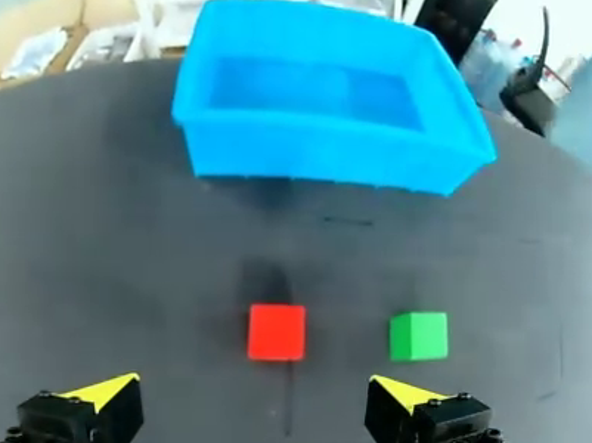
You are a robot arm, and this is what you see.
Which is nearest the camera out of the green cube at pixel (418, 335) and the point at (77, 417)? It's the point at (77, 417).
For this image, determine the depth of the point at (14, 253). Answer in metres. Estimated at 0.172 metres.
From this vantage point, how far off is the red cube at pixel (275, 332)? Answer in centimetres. Estimated at 16.2 centimetres.
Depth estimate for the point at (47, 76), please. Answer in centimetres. It's 26.0 centimetres away.
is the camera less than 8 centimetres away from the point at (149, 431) No.
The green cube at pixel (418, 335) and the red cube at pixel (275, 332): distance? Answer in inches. roughly 3.6 inches
